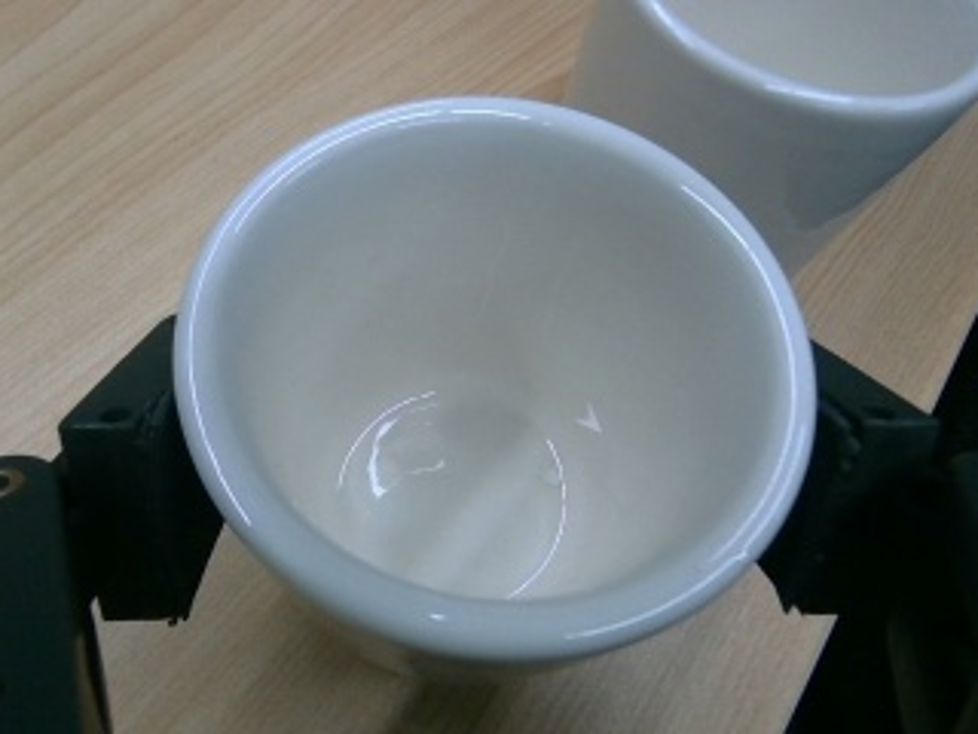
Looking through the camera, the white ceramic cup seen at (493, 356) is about 0.123 m away.
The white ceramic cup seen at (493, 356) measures 0.073 m across.
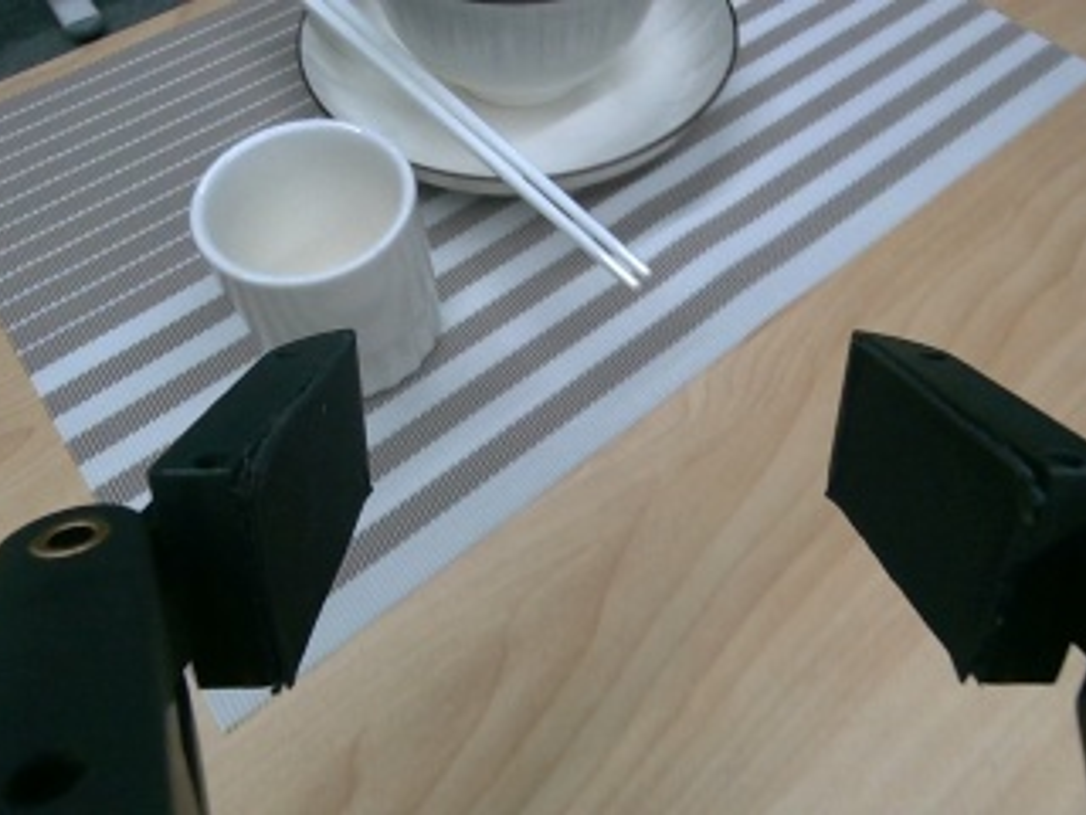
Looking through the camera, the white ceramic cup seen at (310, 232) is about 0.241 m away.
